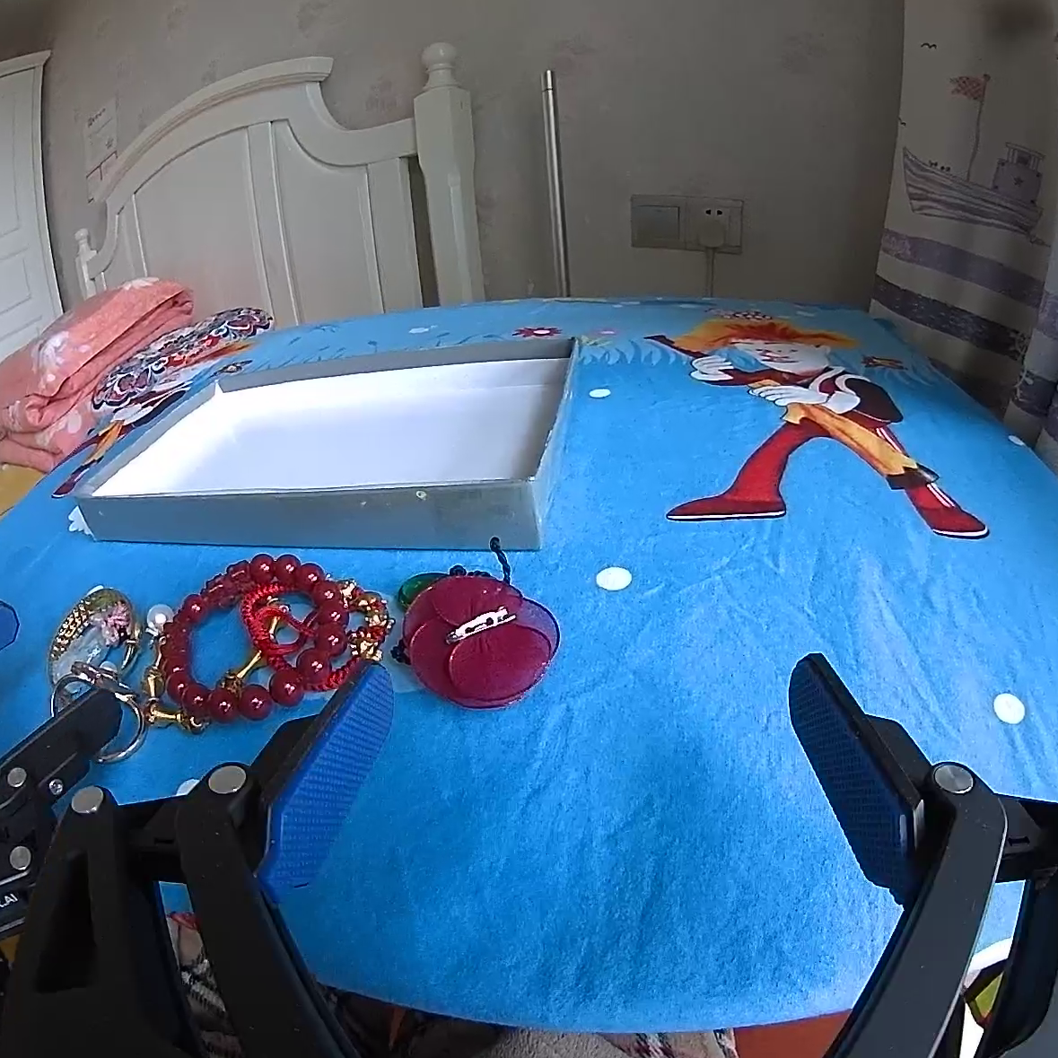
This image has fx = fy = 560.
Question: I need the width of the red flower brooch at (481, 641). (Unit: meters)
Answer: 0.041 metres.

Question: What depth would a depth sensor at the camera report for the shallow grey box at (319, 511) (meters)?
Answer: 0.207 metres.

Question: Need the farther of the cloth-covered table at (768, 645) and the curtain at (992, 196) from the camera.
Answer: The curtain.

Question: Estimate how far from the lens the red flower brooch at (481, 641) is. (Unit: meters)
Answer: 0.150 metres.

